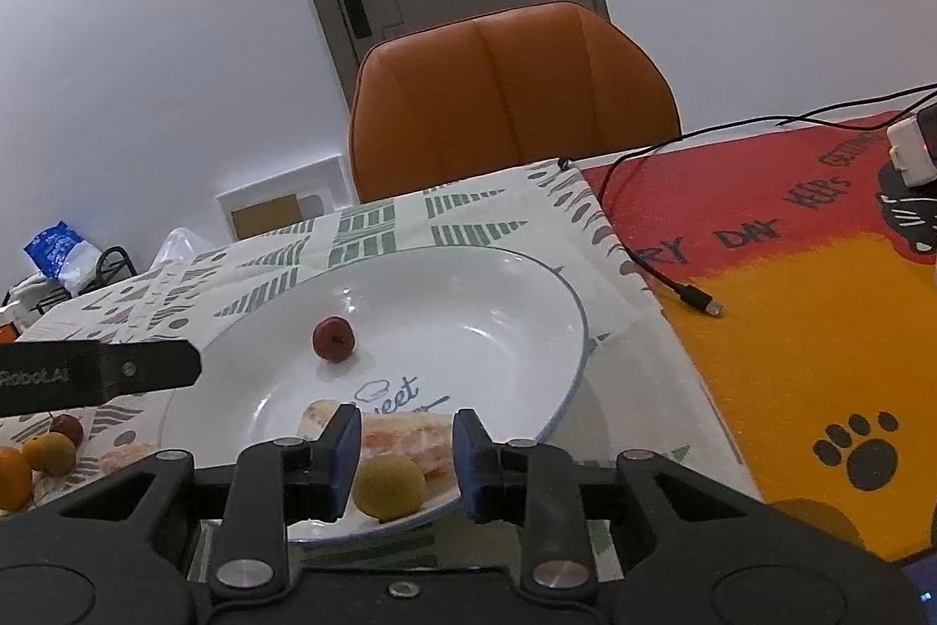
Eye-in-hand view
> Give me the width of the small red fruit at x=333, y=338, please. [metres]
0.026 metres
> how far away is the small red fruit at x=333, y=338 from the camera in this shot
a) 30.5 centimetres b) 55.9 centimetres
a)
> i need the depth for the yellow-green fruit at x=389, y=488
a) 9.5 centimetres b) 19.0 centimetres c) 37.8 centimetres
b)
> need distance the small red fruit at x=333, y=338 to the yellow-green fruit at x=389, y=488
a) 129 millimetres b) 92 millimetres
a)
